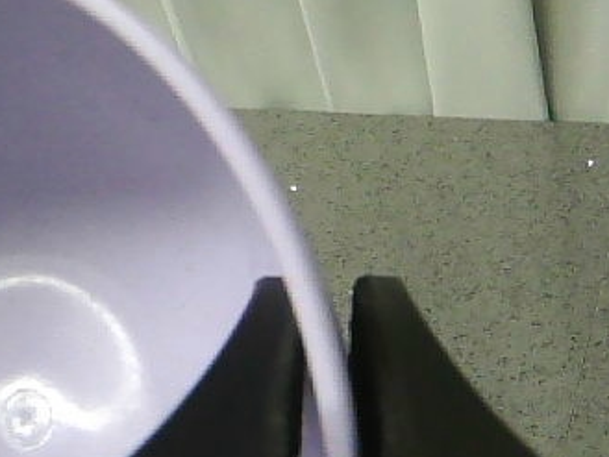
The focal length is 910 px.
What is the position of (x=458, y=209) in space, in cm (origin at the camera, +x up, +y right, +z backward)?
(1.3, 10.9, -64.8)

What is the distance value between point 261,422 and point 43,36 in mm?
77

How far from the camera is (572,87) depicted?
689mm

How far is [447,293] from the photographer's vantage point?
590mm

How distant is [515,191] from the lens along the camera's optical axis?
0.648 metres

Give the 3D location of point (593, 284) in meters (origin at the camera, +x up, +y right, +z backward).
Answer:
(-0.034, 0.178, -0.566)

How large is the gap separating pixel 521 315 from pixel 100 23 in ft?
1.551

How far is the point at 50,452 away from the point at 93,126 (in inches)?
2.27

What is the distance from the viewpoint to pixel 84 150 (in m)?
0.154

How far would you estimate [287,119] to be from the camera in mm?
794

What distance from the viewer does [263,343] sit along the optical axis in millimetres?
97

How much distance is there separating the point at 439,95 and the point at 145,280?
59.6cm

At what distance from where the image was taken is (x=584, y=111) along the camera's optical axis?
27.29 inches

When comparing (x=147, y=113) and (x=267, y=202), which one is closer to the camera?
(x=267, y=202)

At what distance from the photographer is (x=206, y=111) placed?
0.111 meters

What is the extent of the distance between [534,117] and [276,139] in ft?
0.705

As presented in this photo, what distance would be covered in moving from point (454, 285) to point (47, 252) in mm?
449

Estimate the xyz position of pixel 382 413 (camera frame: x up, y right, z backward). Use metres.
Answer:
(-0.017, 0.007, -0.085)

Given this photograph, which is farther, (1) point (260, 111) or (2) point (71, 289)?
(1) point (260, 111)

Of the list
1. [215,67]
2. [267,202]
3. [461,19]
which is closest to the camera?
[267,202]

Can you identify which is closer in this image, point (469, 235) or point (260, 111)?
point (469, 235)

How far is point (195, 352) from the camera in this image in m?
0.159

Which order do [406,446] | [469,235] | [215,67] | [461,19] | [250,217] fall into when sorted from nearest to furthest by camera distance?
1. [406,446]
2. [250,217]
3. [469,235]
4. [461,19]
5. [215,67]
